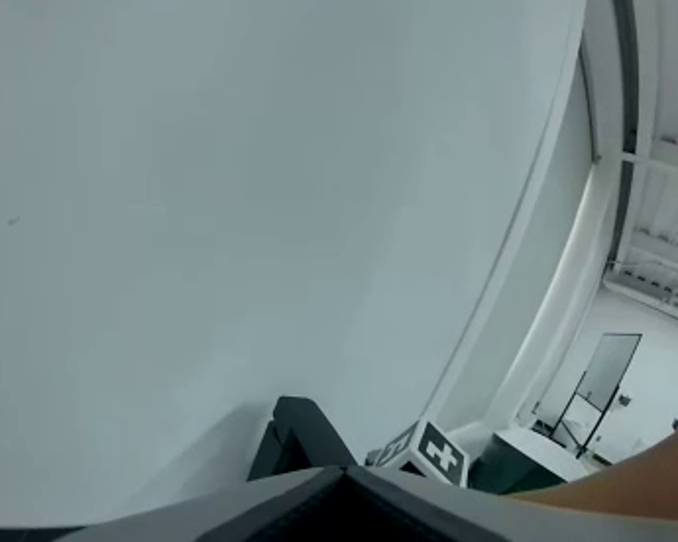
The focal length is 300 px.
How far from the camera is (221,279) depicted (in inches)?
8.65

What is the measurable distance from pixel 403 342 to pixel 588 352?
4.668 meters

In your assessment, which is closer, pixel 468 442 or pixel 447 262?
pixel 447 262

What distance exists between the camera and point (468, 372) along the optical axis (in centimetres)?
124.9

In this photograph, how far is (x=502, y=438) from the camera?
3.852ft

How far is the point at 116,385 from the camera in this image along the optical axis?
180 mm

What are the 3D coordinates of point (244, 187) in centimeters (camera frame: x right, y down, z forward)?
(-6.8, -6.2, 21.4)

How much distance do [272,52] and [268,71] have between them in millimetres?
16

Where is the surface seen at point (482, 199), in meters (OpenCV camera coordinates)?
(0.220, -0.116, 0.438)

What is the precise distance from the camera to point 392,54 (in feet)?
0.856

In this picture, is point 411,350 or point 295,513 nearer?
point 295,513

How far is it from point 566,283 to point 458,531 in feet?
7.554

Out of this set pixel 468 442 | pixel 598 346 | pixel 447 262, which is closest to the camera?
pixel 447 262

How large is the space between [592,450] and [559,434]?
616mm

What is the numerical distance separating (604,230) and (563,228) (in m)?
1.382

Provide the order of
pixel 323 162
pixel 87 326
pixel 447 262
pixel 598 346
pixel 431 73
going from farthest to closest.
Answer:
pixel 598 346 > pixel 447 262 > pixel 431 73 > pixel 323 162 > pixel 87 326

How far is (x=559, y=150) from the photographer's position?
120.7 cm

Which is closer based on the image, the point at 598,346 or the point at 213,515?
the point at 213,515

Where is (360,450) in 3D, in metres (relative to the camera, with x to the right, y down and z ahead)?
(0.036, 0.298, 0.434)

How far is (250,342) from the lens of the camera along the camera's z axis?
250mm

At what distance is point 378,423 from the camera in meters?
0.441

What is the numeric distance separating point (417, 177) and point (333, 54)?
0.159 meters

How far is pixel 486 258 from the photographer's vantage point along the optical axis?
1.670ft
